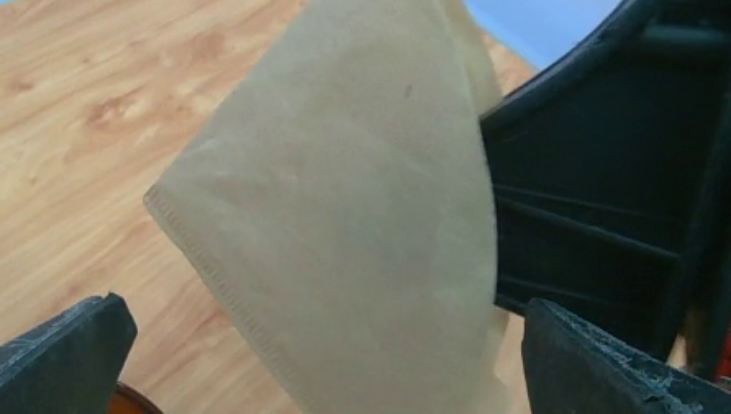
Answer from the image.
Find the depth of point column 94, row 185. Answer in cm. 51.2 cm
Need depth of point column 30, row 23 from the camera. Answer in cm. 58.7 cm
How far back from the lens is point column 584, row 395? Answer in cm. 11.5 cm
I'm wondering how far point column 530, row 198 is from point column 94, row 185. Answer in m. 0.429 m
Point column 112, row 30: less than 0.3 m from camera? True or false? false
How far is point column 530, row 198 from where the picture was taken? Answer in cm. 15.3 cm
